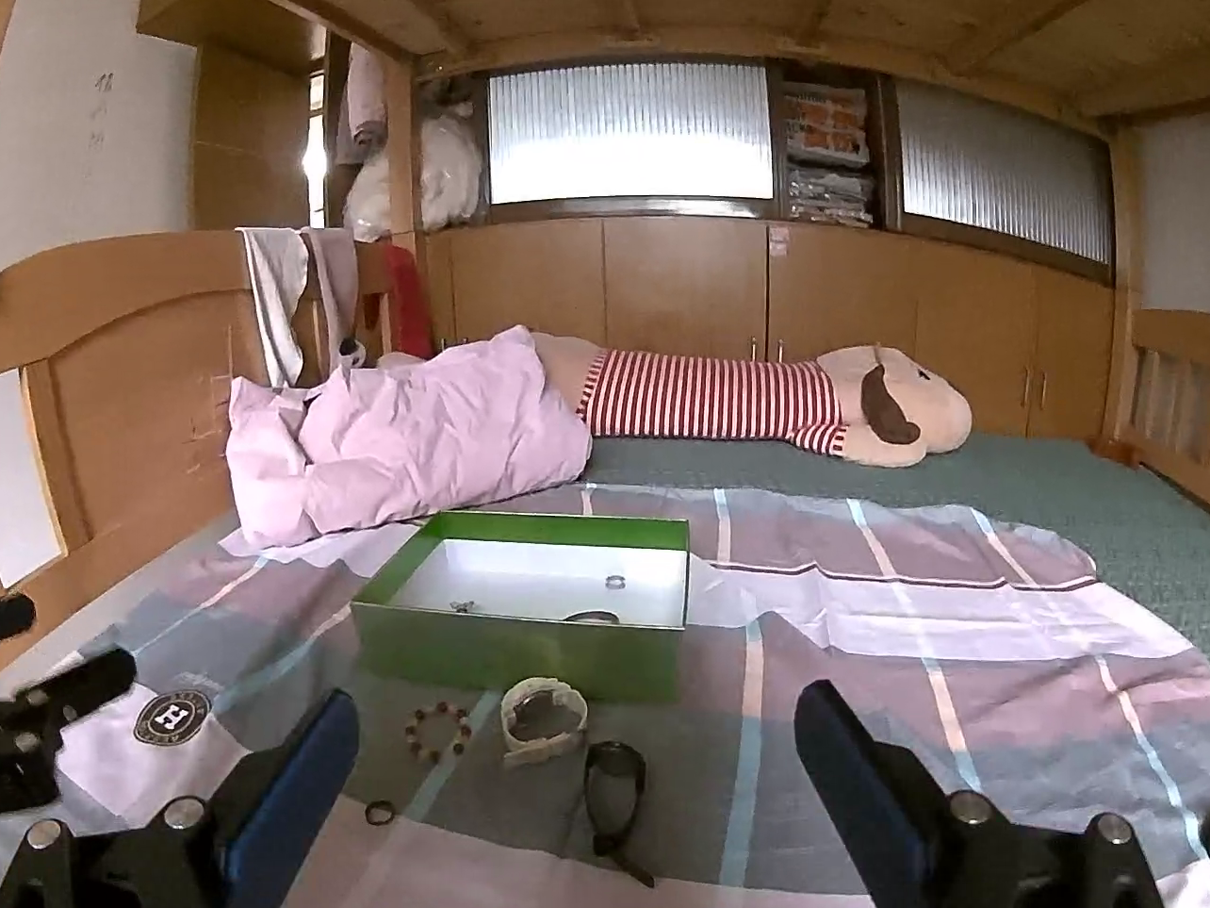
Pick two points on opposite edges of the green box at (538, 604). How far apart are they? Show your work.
Actual size ≈ 31.1 cm
Opposite edges: (355, 597), (686, 611)
Size in the image = √((686 − 355)² + (611 − 597)²) = 331 px
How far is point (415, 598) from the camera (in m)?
0.56
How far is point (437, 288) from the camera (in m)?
1.34
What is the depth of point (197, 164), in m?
1.56
